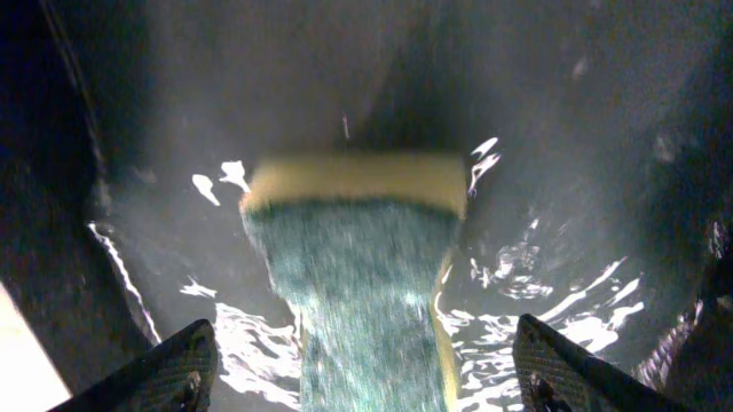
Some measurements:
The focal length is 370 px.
How far away from the viewer does the green sponge seen at 356,275 sit (centimeters)? No need to be exact. Tell me briefly. Looks like 10 cm.
I want to point straight at the green sponge seen at 356,275. In my camera view, up or down? Tell me briefly. The answer is up.
